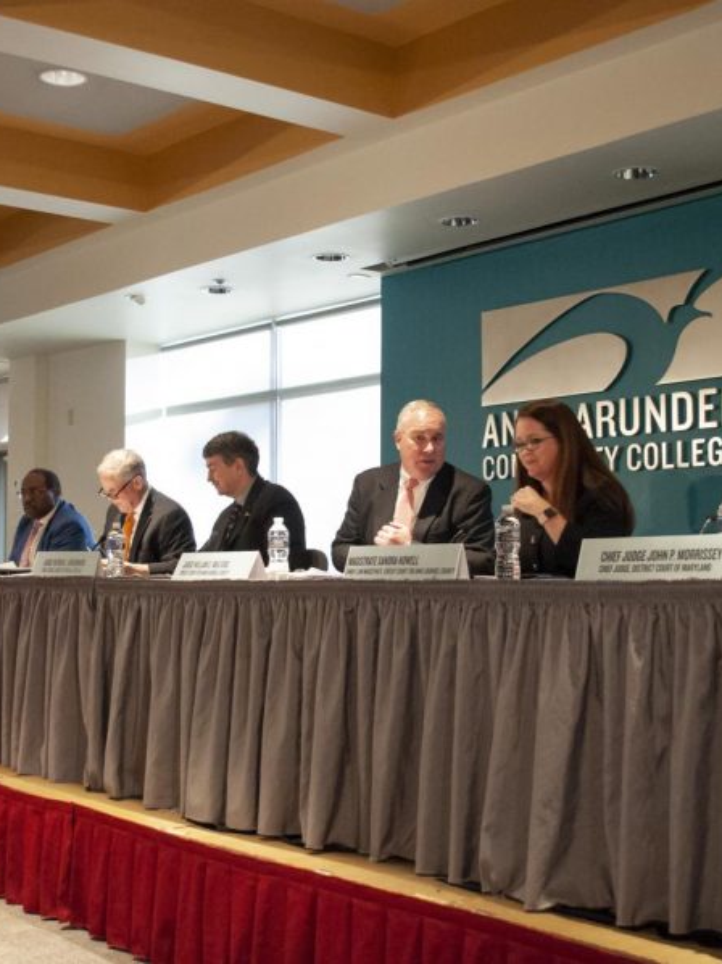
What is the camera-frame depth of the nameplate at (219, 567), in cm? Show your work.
Edges: (174, 567), (265, 567)
Actual size across the view: about 22.5 cm
Size in pixels = 265 - 174 = 91 px
Focal length: about 1390 px
Distance from the camera = focal length * actual size / size in pixels = 1390 * 22.5 / 91 = 343.7 cm
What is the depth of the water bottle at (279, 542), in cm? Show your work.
Edges: (277, 516), (278, 575)
Actual size across the view: about 15.2 cm
Size in pixels = sqrt((278 - 277)^2 + (575 - 516)^2) = 59 px
Distance from the camera = focal length * actual size / size in pixels = 1390 * 15.2 / 59 = 358.1 cm
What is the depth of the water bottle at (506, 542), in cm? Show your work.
Edges: (508, 505), (507, 579)
Actual size across the view: about 15.1 cm
Size in pixels = sqrt((508 - 507)^2 + (579 - 505)^2) = 74 px
Distance from the camera = focal length * actual size / size in pixels = 1390 * 15.1 / 74 = 283.6 cm
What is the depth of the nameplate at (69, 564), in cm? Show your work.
Edges: (33, 564), (99, 564)
Actual size across the view: about 19.7 cm
Size in pixels = 99 - 33 = 66 px
Distance from the camera = focal length * actual size / size in pixels = 1390 * 19.7 / 66 = 414.9 cm
